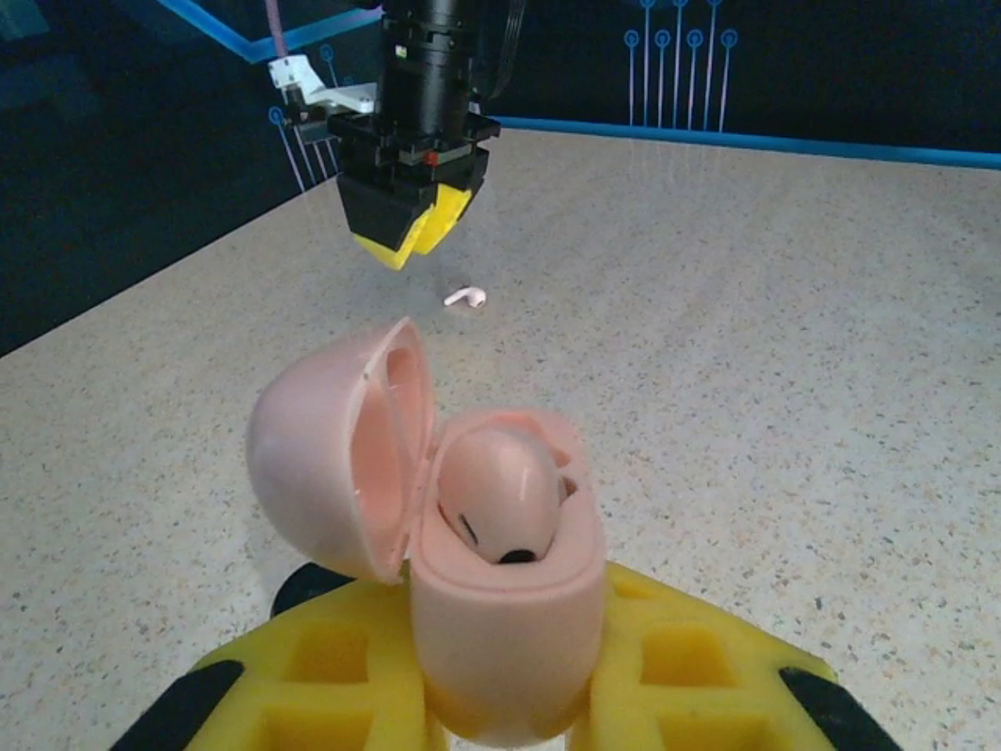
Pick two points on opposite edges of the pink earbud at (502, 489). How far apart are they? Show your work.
Actual size ≈ 1.4 cm
Edge pixels: (502, 427), (502, 562)
Size in pixels = 562 - 427 = 135 px
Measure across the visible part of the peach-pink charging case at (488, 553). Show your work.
Actual size ≈ 4.4 cm
Edge pixels: (316, 352), (591, 673)
Size in pixels = sqrt((591 - 316)^2 + (673 - 352)^2) = 423 px
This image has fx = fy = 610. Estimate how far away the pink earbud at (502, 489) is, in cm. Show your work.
Distance = focal length * actual size / size in pixels = 610 * 1.4 / 135 = 6.3 cm
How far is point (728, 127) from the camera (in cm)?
68.1
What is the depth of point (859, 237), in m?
0.46
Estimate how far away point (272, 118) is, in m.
0.65
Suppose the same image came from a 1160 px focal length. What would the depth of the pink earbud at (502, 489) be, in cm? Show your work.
Distance = focal length * actual size / size in pixels = 1160 * 1.4 / 135 = 12.0 cm
